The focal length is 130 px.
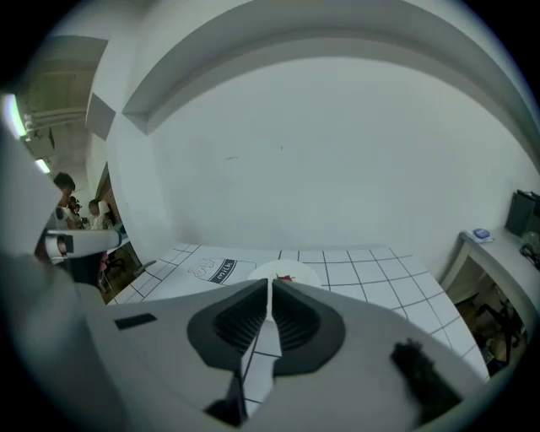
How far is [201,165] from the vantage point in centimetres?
44.9

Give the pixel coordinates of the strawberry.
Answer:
(287, 278)

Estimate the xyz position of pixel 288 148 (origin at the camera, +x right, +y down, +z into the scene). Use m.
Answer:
(0.049, -0.195, 0.346)

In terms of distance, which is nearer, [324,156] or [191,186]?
[324,156]

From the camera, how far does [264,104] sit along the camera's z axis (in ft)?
1.016

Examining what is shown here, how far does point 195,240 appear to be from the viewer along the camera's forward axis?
0.630 m

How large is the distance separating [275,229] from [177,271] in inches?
13.40

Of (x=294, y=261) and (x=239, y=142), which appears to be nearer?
(x=294, y=261)

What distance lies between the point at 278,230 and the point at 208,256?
9.74 inches

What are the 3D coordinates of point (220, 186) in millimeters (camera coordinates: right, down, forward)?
(-192, -111, 456)

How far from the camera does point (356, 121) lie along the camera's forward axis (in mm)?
262

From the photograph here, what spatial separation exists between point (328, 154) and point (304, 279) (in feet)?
1.076

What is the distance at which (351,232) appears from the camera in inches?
15.09

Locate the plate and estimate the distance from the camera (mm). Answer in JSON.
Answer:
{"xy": [305, 272], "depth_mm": 256}

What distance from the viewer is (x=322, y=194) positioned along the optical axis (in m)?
0.368

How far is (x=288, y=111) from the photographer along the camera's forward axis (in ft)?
0.996

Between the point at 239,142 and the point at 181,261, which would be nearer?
the point at 181,261

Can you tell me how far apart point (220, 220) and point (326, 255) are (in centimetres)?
42.3

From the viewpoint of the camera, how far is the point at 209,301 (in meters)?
0.060
